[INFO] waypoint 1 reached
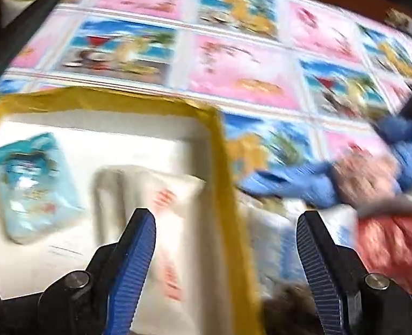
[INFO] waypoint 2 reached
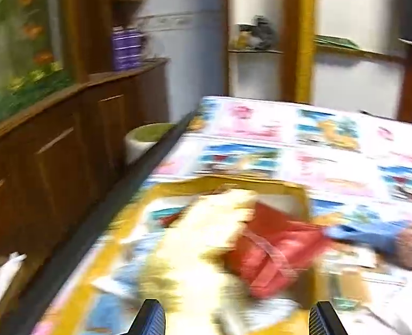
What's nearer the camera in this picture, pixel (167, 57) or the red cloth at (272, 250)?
The red cloth at (272, 250).
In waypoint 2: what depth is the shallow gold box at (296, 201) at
0.357 m.
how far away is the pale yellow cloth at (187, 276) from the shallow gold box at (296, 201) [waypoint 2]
0.190 m.
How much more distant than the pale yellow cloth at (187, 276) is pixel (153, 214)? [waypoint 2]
0.152 m.
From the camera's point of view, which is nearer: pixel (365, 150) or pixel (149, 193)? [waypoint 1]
Pixel (149, 193).
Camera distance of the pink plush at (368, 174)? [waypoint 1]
0.243 m.
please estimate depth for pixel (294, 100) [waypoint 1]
0.353 m.
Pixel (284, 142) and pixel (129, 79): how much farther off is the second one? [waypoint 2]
0.894 m.
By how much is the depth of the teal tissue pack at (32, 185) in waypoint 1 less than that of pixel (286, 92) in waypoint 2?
1.411 m.
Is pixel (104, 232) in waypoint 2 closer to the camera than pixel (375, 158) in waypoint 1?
No.
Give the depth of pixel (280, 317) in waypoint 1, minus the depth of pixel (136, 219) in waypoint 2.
-0.186 m.
